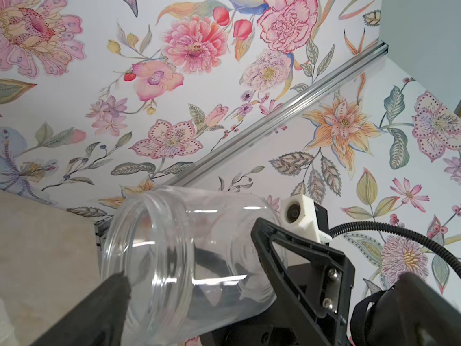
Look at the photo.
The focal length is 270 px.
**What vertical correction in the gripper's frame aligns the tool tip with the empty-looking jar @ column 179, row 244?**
Down by 0.03 m.

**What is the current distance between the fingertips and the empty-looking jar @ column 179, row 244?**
0.07 m.

